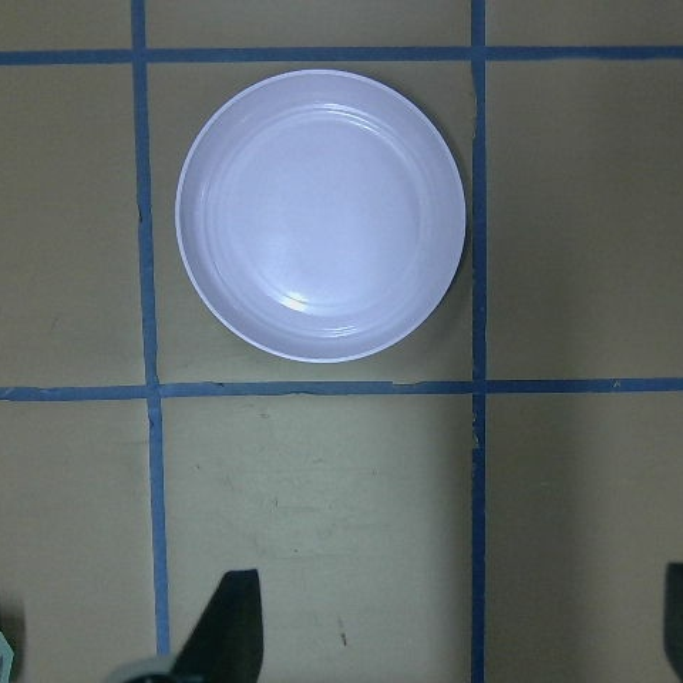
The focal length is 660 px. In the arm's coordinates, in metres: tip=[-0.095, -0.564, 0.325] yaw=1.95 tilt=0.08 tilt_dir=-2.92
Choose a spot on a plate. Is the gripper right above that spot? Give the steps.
Plate: at (320, 192)
Where the gripper would land: (423, 404)
Error right in the picture ≈ -0.072 m
Error up in the picture ≈ 0.157 m
Picture right, in the arm's axes = (cos(yaw), sin(yaw)) = (cos(1.95), sin(1.95)) = (-0.370, 0.929)
Picture up, in the arm's axes = (-sin(yaw), cos(yaw)) = (-0.929, -0.370)
Move = error right · picture right + error up · picture up = -0.072 · (-0.370, 0.929) + 0.157 · (-0.929, -0.370) = (-0.119, -0.125) m
Goal = tip + move = (-0.095, -0.564) + (-0.119, -0.125) = (-0.214, -0.689) m
Distance to move = √((-0.119)² + (-0.125)²) = 0.173 m
Lined up (within 0.02 m)? 0.173 ≥ 0.02, so no
